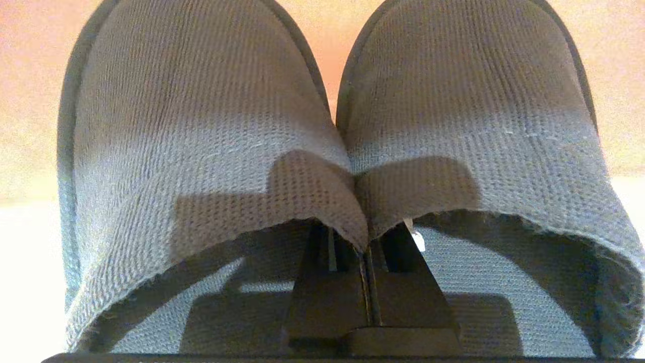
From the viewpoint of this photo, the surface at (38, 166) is 23.7 centimetres away.
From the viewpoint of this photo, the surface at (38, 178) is 23.4 centimetres away.
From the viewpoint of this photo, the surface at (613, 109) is 24.0 centimetres away.
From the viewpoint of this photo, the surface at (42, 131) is 24.6 centimetres away.
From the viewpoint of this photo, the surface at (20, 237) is 22.0 centimetres away.
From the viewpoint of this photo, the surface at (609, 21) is 26.1 centimetres away.
